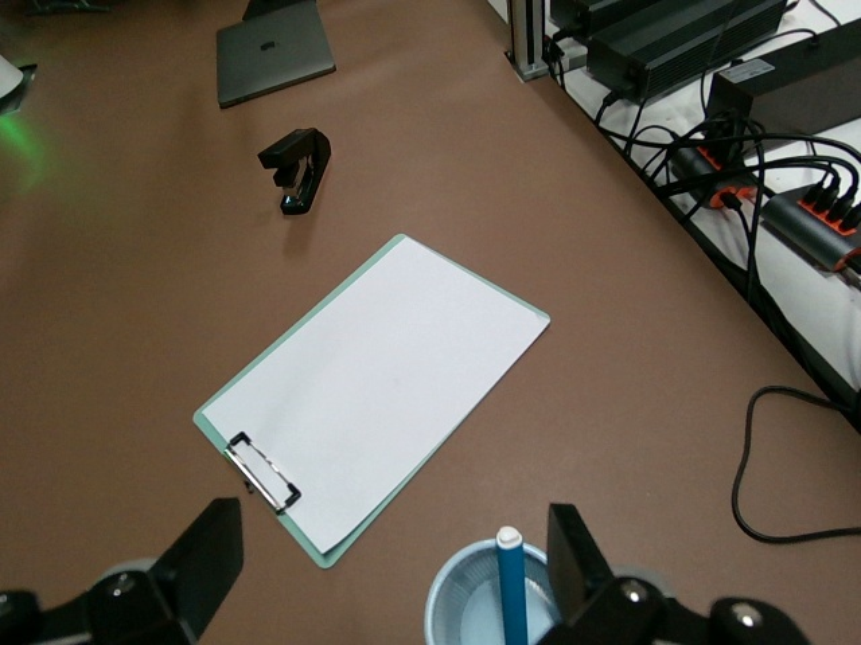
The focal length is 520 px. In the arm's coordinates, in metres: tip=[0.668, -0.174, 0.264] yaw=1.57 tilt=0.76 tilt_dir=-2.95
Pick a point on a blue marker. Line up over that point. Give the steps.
Blue marker: at (510, 586)
Going straight down, the gripper lands at: (483, 614)
Gap right in the picture: about 0.024 m
Gap up in the picture: about 0.006 m
Picture right, in the arm's axes = (cos(yaw), sin(yaw)) = (cos(1.57), sin(1.57)) = (0.001, 1.000)
Picture up, in the arm's axes = (-sin(yaw), cos(yaw)) = (-1.000, 0.001)
Move = gap right * picture right + gap up * picture up = 0.024 * (0.001, 1.000) + 0.006 * (-1.000, 0.001) = (-0.006, 0.024) m
Goal = tip + move = (0.668, -0.174) + (-0.006, 0.024) = (0.662, -0.150) m
Distance to move = sqrt((-0.006)^2 + 0.024^2) = 0.025 m
Lined up already (within 0.02 m)? 0.025 >= 0.02, so no
